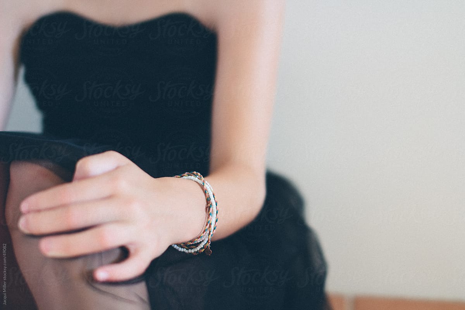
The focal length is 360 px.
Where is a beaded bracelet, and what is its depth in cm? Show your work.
Position in the image: (210, 221)
Edge pixels: (199, 253), (202, 176)
Apparent size = sqrt((202 - 199)^2 + (253 - 176)^2) = 77 px
Actual size ≈ 6.9 cm
Distance from the camera = focal length * actual size / apparent size = 360 * 6.9 / 77 = 32.3 cm
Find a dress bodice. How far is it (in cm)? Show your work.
Position in the image: (126, 83)
Edge pixels: (20, 55), (209, 107)
Apparent size = sqrt((209 - 20)^2 + (107 - 55)^2) = 196 px
Actual size ≈ 26.5 cm
Distance from the camera = focal length * actual size / apparent size = 360 * 26.5 / 196 = 48.7 cm
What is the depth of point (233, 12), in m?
0.46
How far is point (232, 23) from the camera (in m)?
0.46
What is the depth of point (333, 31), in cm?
58.9
